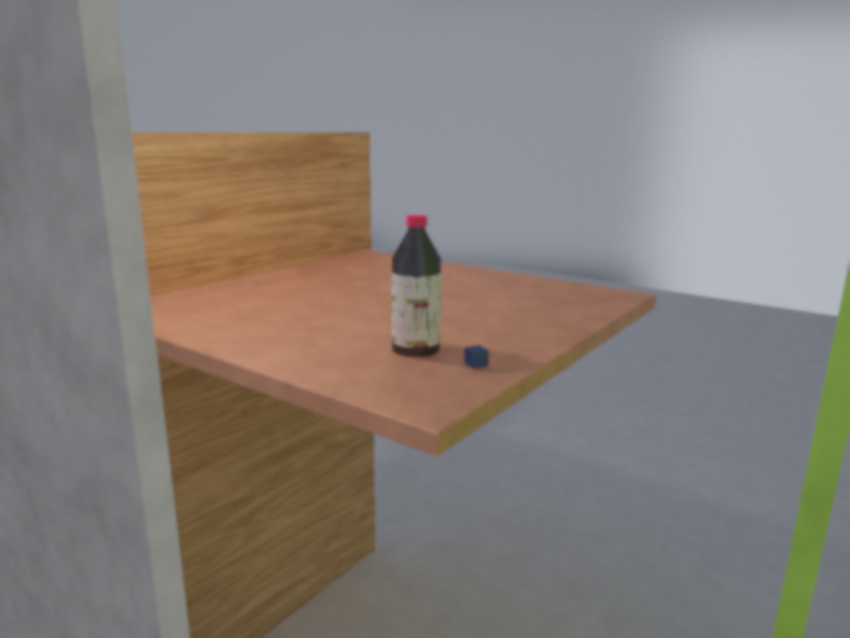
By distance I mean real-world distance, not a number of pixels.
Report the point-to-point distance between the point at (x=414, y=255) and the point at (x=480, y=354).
approx. 161 mm
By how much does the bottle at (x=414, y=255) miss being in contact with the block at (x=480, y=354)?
approx. 53 mm
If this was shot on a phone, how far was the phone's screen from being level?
approx. 73°
